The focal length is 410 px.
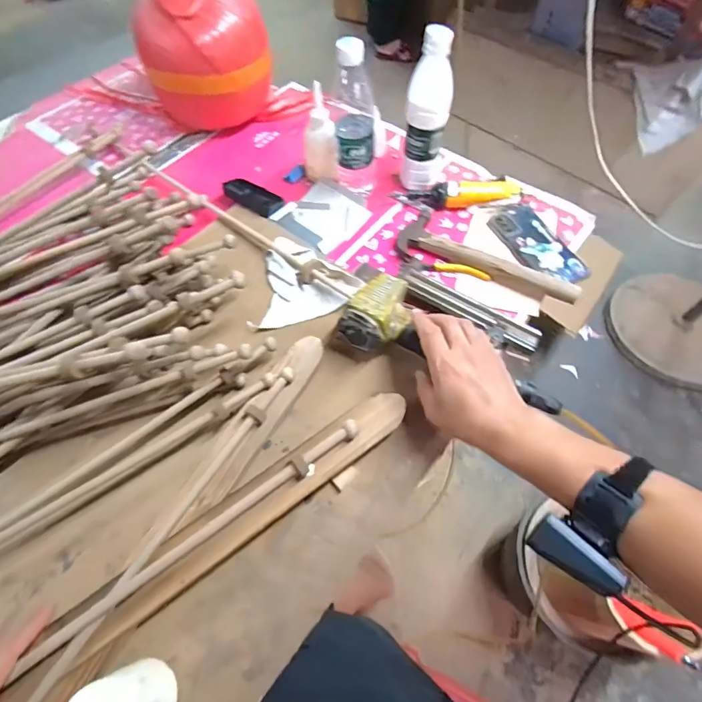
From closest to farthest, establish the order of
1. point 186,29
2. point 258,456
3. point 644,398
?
point 258,456 → point 186,29 → point 644,398

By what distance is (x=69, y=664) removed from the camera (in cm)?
35.8

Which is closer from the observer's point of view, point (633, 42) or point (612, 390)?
point (612, 390)

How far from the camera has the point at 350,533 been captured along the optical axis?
0.444 m

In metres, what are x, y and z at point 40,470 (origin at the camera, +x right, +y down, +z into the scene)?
(-0.366, 0.141, 0.482)

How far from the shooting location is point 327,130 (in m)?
0.657

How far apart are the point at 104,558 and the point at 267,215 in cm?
51.9

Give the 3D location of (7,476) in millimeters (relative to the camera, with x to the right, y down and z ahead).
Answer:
(-402, 147, 478)

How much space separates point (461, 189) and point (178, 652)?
692mm

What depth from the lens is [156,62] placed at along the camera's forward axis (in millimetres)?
694

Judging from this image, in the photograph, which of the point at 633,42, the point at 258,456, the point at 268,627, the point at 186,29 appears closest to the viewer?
the point at 268,627

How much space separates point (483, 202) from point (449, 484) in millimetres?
704

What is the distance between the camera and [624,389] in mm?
1143

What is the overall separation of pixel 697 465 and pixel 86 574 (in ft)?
4.246

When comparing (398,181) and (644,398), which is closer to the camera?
(398,181)

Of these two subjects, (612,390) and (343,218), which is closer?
(343,218)

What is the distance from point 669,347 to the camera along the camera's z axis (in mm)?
1161

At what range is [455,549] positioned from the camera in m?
0.985

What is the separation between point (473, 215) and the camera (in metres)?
0.666

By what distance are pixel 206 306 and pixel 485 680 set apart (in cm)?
91.4

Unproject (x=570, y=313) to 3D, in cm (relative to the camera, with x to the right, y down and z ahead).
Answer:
(58.1, -9.8, 108.4)

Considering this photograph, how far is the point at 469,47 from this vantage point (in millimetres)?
1738

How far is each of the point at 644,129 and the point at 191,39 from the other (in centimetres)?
141.6
